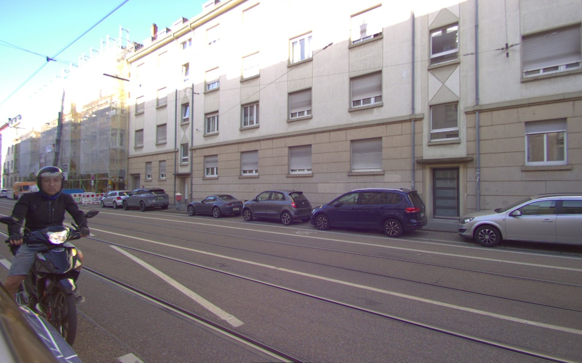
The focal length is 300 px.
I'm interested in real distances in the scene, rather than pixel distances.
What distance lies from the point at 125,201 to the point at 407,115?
2039 centimetres

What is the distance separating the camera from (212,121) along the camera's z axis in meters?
23.7

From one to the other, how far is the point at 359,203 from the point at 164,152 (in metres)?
20.9

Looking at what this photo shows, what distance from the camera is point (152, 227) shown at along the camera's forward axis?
39.3 ft

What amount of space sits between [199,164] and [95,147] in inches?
627

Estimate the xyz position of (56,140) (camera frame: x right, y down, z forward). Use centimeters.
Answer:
(-2900, -486, 3813)

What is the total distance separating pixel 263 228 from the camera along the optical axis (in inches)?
486

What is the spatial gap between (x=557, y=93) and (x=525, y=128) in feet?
4.60

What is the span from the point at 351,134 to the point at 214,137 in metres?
11.2

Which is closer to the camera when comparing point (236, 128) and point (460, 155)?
point (460, 155)

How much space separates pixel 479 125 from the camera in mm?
12150

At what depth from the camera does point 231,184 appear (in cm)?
2123

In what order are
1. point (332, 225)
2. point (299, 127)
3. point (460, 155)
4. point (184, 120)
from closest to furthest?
point (332, 225) < point (460, 155) < point (299, 127) < point (184, 120)

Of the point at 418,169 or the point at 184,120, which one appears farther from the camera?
the point at 184,120

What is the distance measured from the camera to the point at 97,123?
104 feet

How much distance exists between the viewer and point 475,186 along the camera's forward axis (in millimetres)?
12197

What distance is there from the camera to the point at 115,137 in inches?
1183

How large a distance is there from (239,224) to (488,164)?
35.1 ft

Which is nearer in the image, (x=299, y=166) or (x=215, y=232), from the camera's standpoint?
(x=215, y=232)

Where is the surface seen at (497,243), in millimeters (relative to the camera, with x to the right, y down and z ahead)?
(5977, 1745, 8582)

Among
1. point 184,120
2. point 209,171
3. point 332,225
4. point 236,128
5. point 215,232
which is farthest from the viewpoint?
point 184,120

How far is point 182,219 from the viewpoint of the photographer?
16.0m

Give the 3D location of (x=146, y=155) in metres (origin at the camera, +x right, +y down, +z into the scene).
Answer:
(-13.19, -2.34, 28.60)
